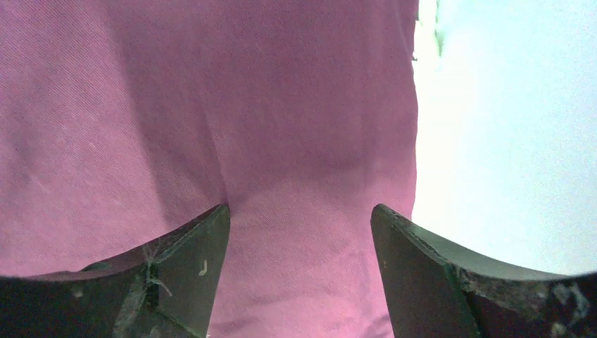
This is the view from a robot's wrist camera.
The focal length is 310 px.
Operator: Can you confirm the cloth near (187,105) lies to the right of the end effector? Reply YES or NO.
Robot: NO
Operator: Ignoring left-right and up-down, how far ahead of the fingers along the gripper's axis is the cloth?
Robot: 27 mm
